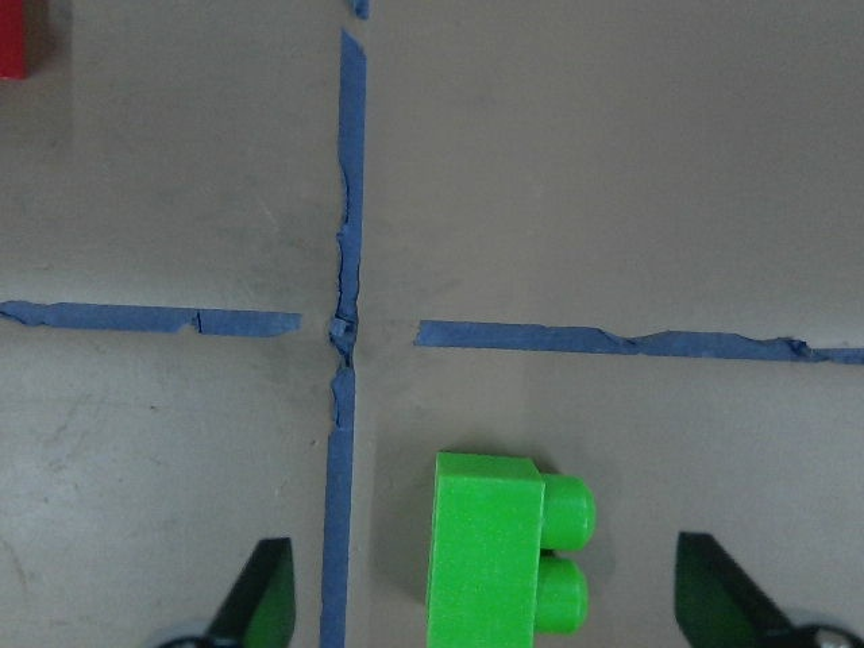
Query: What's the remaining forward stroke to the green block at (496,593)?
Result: 5 cm
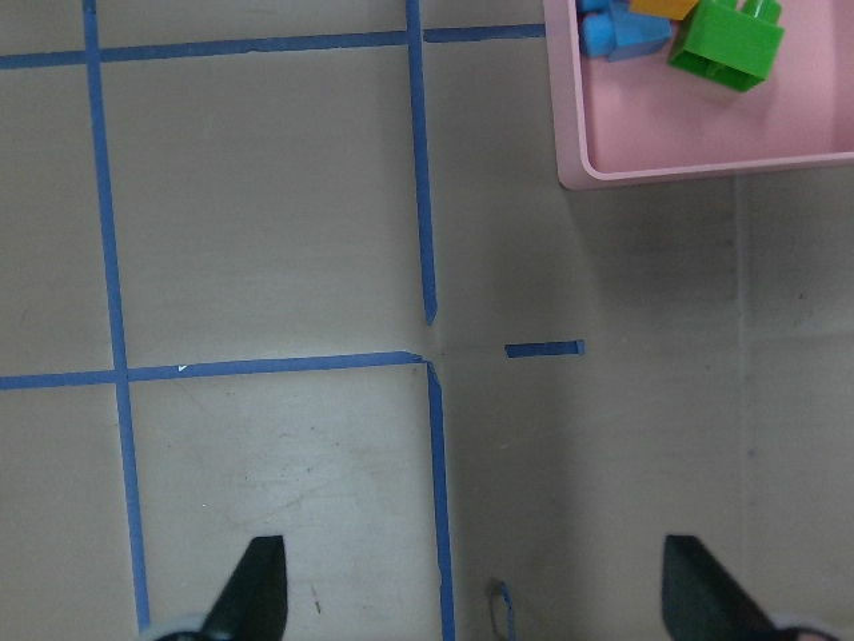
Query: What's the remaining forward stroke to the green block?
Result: 29 cm
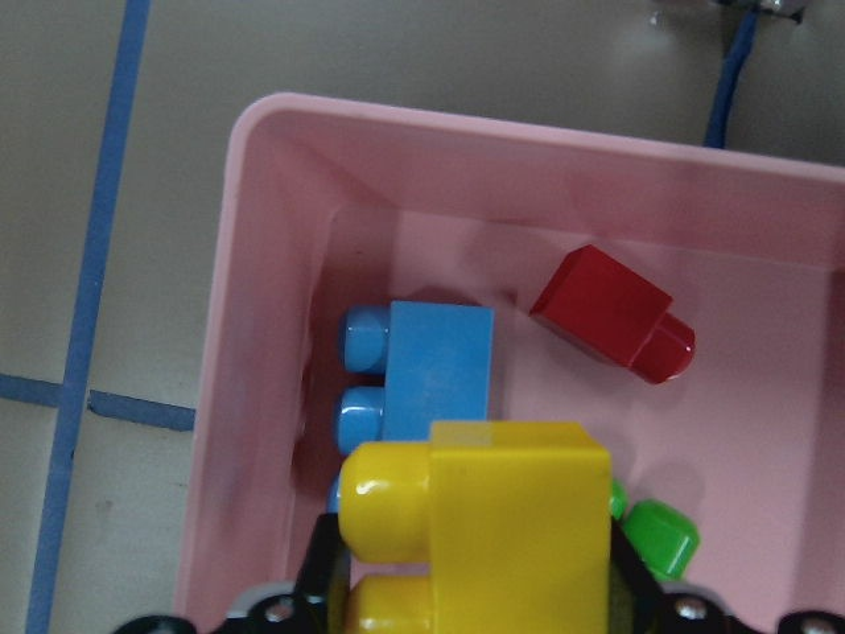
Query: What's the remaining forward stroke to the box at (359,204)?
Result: 11 cm
